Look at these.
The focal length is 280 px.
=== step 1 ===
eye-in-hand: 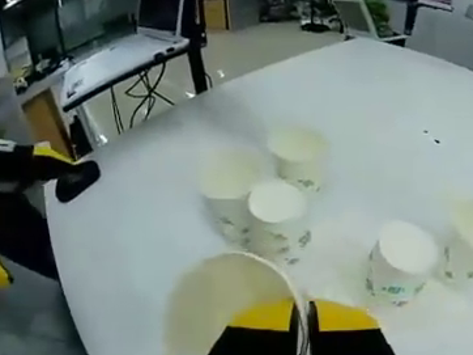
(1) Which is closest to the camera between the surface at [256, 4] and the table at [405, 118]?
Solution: the table at [405, 118]
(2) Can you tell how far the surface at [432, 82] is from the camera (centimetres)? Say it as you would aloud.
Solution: fifty-nine centimetres
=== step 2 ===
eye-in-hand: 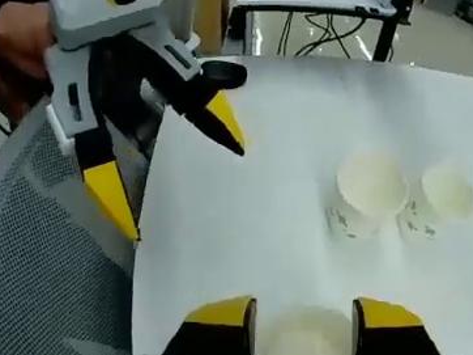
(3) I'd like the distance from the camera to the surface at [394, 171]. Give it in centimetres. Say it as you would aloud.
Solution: twenty-four centimetres
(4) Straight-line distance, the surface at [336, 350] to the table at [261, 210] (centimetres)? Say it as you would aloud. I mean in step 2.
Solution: eighteen centimetres
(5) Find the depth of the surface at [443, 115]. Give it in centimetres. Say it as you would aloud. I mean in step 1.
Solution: forty-five centimetres
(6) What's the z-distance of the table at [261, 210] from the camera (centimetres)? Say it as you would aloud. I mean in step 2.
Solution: thirty-two centimetres
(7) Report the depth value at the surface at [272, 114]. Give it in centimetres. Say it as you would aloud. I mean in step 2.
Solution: forty-one centimetres
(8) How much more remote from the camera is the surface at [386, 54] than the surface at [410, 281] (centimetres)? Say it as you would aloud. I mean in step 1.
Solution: sixty-one centimetres
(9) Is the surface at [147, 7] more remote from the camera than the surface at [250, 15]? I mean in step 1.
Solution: nope
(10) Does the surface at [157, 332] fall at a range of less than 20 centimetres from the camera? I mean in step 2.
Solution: nope
